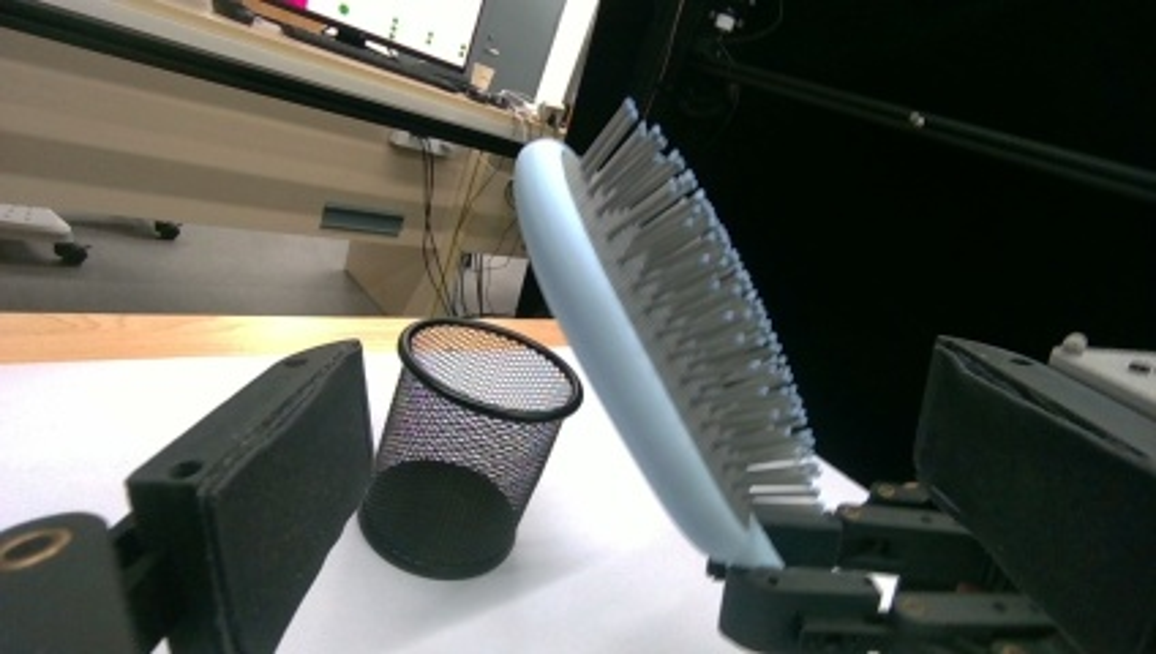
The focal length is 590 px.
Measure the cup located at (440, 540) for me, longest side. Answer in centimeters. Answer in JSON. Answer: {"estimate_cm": 12.4}
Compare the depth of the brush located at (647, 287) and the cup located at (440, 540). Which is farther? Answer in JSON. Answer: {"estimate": "cup"}
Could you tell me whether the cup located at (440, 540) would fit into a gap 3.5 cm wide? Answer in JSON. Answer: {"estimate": false}
